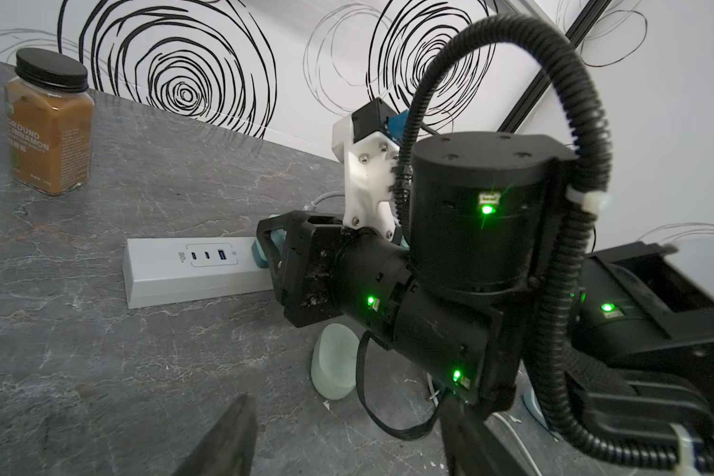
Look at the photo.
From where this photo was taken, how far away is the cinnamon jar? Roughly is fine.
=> 25 cm.
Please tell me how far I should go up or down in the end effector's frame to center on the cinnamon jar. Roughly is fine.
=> Up 3 cm.
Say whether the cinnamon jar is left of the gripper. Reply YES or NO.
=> YES.
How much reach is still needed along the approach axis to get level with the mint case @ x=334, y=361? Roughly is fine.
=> 12 cm.
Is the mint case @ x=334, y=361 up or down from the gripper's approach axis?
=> Down.
